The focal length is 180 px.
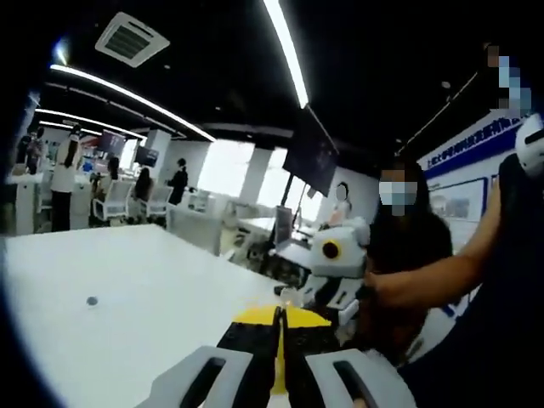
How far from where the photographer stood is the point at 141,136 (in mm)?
4201

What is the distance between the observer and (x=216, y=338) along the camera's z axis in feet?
1.18

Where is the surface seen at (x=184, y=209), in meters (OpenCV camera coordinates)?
(-0.614, -0.068, 1.032)

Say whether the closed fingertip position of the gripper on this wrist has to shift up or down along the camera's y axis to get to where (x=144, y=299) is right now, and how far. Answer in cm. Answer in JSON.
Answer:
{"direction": "down", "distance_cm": 17.8}

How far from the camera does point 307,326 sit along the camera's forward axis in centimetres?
7.8

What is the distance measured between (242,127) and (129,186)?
116.31 inches

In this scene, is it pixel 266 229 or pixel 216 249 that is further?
pixel 266 229

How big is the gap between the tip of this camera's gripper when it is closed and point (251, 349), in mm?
65

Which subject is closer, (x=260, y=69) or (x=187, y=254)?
(x=187, y=254)

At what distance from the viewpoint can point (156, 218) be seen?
96.21 inches

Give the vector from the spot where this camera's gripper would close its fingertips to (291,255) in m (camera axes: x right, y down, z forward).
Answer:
(0.055, 0.135, 0.812)

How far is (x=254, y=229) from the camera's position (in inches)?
85.55

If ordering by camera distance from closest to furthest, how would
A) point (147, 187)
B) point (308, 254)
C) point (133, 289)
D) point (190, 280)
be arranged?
1. point (133, 289)
2. point (190, 280)
3. point (308, 254)
4. point (147, 187)

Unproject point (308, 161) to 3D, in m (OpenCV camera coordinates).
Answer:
(0.144, -0.301, 0.891)

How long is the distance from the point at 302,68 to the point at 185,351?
2167 millimetres

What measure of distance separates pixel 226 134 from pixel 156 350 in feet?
17.63

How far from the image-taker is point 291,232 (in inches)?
44.89

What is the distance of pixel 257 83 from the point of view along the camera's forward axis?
2.27 meters

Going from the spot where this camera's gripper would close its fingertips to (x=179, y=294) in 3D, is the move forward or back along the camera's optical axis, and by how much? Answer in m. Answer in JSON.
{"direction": "forward", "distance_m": 0.350}

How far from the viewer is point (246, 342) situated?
6.5cm

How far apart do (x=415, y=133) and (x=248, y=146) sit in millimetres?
4111

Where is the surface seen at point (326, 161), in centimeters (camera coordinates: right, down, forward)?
(28.8, -37.2, 106.7)

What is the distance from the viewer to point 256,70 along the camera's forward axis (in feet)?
6.34

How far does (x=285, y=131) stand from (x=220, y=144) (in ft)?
7.17

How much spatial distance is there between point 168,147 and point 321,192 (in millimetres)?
6270

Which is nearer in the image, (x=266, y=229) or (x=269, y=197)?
(x=266, y=229)

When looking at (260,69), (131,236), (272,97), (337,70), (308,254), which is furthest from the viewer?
(272,97)
